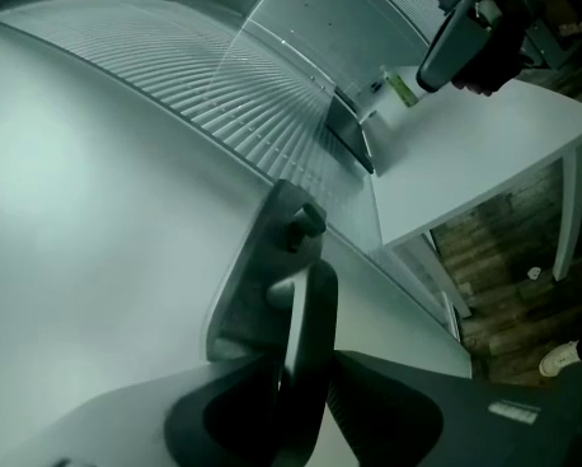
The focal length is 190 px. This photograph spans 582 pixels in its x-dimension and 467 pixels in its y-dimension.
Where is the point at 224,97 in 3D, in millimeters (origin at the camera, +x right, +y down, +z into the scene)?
(-139, -285, 354)

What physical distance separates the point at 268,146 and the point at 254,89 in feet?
0.881

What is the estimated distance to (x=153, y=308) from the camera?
0.132 m

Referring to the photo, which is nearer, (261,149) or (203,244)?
(203,244)

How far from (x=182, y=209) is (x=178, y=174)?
0.050 meters

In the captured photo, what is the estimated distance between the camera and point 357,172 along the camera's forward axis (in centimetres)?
61.9

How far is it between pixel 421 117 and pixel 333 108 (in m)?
0.347

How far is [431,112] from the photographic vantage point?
20.79 inches

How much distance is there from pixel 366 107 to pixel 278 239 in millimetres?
1530

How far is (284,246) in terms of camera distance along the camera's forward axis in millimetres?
140

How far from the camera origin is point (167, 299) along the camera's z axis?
14.2cm

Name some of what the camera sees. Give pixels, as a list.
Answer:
- lever [308,306]

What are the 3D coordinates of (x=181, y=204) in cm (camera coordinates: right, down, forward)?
(-11.9, -3.4, 19.6)

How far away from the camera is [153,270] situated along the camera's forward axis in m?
0.147

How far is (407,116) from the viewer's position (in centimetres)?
65.9

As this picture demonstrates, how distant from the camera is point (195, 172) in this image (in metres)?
0.226

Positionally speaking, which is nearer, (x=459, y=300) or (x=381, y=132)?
(x=459, y=300)

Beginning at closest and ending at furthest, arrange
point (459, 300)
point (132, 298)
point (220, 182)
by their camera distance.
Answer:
point (132, 298), point (220, 182), point (459, 300)
